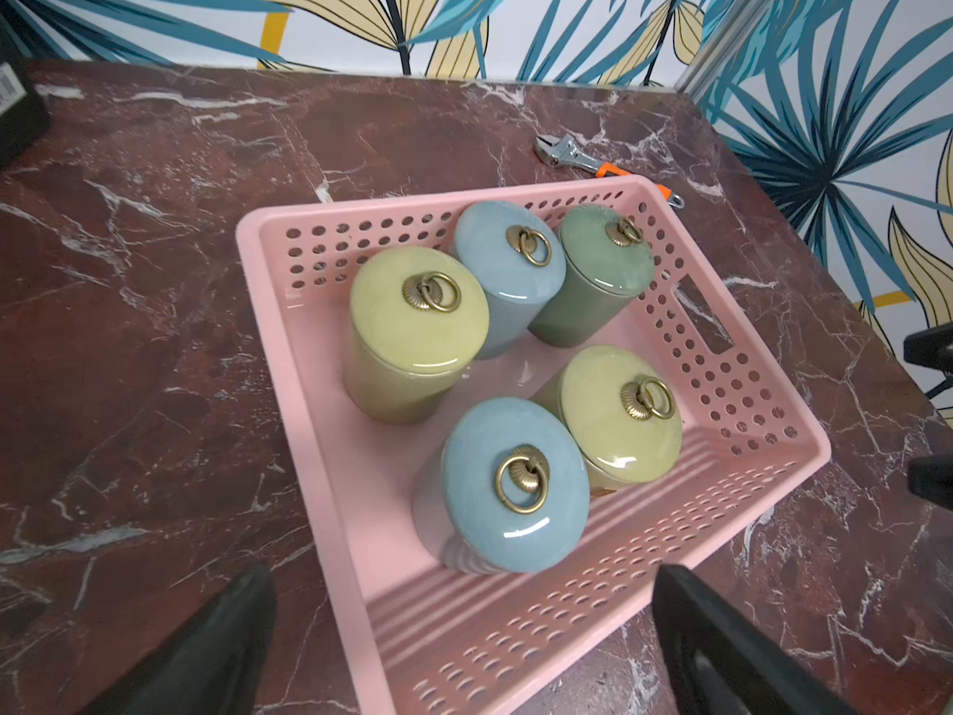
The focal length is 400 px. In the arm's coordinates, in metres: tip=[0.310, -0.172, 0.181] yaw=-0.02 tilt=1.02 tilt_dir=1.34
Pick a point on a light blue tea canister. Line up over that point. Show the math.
Light blue tea canister: pixel (501, 500)
Going straight down, the gripper lands at: (370, 593)
Offset right in the image ≈ 0.042 m
Offset up in the image ≈ 0.033 m
Image right, in the arm's axes = (cos(yaw), sin(yaw)) = (cos(-0.02), sin(-0.02)) = (1.000, -0.020)
Image up, in the arm's axes = (-sin(yaw), cos(yaw)) = (0.020, 1.000)
Move = offset right × image right + offset up × image up = 0.042 × (1.000, -0.020) + 0.033 × (0.020, 1.000) = (0.043, 0.032) m
Target = tip + move = (0.310, -0.172) + (0.043, 0.032) = (0.353, -0.140) m
Distance to move = √(0.043² + 0.032²) = 0.054 m
Lined up to begin with (within 0.02 m)? 0.054 ≥ 0.02, so no
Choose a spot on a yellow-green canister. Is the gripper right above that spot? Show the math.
Yellow-green canister: pixel (418, 306)
Going straight down, the gripper lands at: (370, 593)
Offset right in the image ≈ -0.001 m
Offset up in the image ≈ 0.123 m
Image right, in the arm's axes = (cos(yaw), sin(yaw)) = (cos(-0.02), sin(-0.02)) = (1.000, -0.020)
Image up, in the arm's axes = (-sin(yaw), cos(yaw)) = (0.020, 1.000)
Move = offset right × image right + offset up × image up = -0.001 × (1.000, -0.020) + 0.123 × (0.020, 1.000) = (0.001, 0.123) m
Target = tip + move = (0.310, -0.172) + (0.001, 0.123) = (0.311, -0.049) m
Distance to move = √(0.001² + 0.123²) = 0.123 m
Lined up (within 0.02 m)? 0.123 ≥ 0.02, so no
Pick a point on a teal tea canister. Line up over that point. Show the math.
Teal tea canister: pixel (604, 246)
Going straight down, the gripper lands at: (370, 593)
Offset right in the image ≈ 0.130 m
Offset up in the image ≈ 0.201 m
Image right, in the arm's axes = (cos(yaw), sin(yaw)) = (cos(-0.02), sin(-0.02)) = (1.000, -0.020)
Image up, in the arm's axes = (-sin(yaw), cos(yaw)) = (0.020, 1.000)
Move = offset right × image right + offset up × image up = 0.130 × (1.000, -0.020) + 0.201 × (0.020, 1.000) = (0.134, 0.198) m
Target = tip + move = (0.310, -0.172) + (0.134, 0.198) = (0.444, 0.026) m
Distance to move = √(0.134² + 0.198²) = 0.239 m
Lined up to begin with (within 0.02 m)? 0.239 ≥ 0.02, so no
